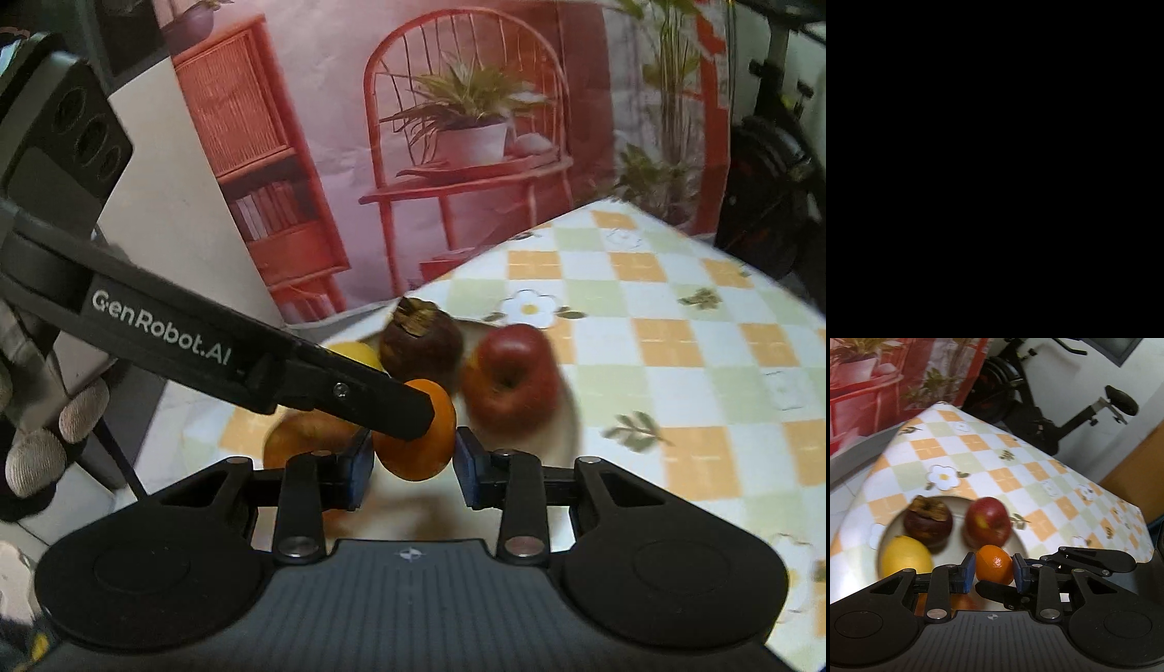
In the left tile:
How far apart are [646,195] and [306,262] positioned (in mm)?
802

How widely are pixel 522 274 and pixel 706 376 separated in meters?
0.195

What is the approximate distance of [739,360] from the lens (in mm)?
219

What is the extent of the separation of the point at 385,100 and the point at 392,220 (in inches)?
9.95

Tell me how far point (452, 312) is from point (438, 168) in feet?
1.582

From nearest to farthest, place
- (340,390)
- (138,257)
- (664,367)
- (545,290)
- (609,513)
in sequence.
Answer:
1. (609,513)
2. (340,390)
3. (664,367)
4. (545,290)
5. (138,257)

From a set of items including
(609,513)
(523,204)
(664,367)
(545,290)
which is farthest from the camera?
(523,204)

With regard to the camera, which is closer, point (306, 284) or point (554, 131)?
point (554, 131)

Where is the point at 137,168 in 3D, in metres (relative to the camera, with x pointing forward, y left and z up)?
(0.813, 0.779, 0.491)

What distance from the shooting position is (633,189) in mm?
733

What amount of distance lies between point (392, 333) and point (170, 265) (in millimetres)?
1098

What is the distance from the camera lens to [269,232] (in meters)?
0.747

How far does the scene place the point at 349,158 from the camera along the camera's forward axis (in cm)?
67.0

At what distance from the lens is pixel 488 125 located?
2.119 feet

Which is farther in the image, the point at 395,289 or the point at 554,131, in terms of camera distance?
the point at 395,289

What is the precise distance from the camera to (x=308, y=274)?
2.692 ft

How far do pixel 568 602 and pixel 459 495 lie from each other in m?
0.168

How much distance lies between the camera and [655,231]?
1.212 feet

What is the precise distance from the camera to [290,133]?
0.621 metres

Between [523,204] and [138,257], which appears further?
[138,257]

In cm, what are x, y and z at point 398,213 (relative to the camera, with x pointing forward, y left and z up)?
(75.7, 2.5, 26.1)

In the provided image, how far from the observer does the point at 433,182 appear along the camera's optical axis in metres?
0.718

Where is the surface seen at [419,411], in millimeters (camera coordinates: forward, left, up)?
(113, -3, -20)
